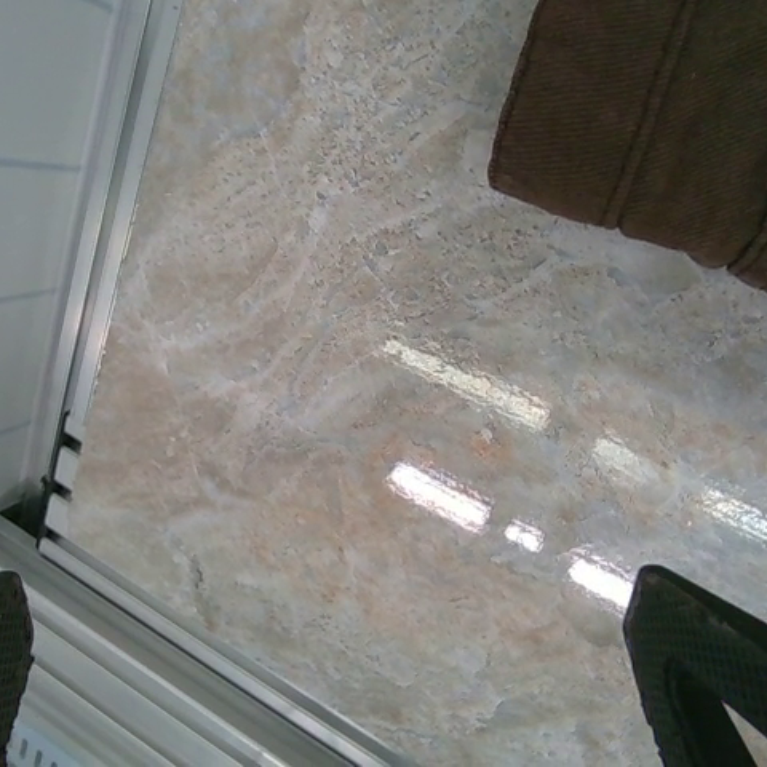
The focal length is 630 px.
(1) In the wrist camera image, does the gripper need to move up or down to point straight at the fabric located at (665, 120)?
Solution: Up
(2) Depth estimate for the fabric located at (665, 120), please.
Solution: 142 mm
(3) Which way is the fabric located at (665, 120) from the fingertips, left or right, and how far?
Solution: Right: 78 mm
